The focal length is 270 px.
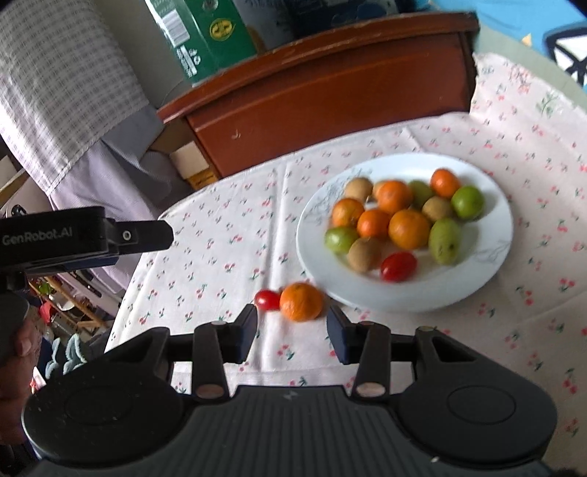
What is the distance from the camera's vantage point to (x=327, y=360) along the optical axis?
185 mm

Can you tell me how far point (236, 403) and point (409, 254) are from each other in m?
0.178

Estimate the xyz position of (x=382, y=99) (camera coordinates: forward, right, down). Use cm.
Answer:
(33.7, 13.4, -21.2)

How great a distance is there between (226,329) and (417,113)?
40.3 centimetres

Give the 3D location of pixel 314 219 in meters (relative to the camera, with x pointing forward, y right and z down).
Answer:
(0.277, 0.025, -0.028)

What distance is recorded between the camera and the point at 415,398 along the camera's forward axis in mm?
51

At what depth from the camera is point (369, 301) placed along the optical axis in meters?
0.190

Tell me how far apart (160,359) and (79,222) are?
7.1cm

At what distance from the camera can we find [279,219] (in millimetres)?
322

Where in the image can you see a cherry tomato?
[267, 299]

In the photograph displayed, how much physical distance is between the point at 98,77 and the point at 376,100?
1.959ft

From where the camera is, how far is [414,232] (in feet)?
0.655

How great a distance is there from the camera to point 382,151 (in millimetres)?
339

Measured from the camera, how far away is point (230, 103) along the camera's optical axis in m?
0.355

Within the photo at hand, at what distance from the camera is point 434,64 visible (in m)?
0.284

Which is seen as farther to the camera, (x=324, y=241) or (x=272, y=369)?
(x=324, y=241)

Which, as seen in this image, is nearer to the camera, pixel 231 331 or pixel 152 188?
pixel 231 331

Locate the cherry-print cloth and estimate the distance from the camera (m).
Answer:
(220, 235), 0.353 m

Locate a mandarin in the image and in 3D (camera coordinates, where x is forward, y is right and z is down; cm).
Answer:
[301,301], at (20.3, 0.9, 4.1)

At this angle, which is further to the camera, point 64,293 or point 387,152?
point 64,293
